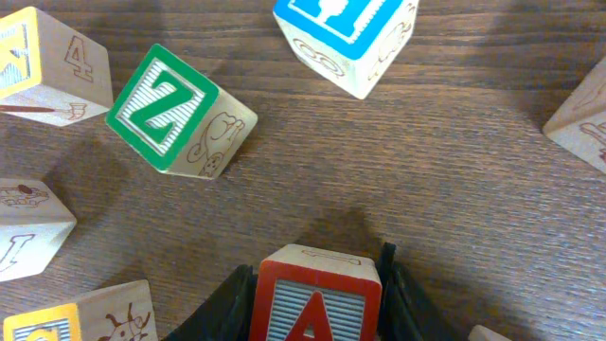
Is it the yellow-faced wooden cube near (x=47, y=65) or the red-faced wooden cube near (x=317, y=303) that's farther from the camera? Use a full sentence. In this photo, of the yellow-faced wooden cube near (x=47, y=65) and the red-faced wooden cube near (x=317, y=303), the more distant one is the yellow-faced wooden cube.
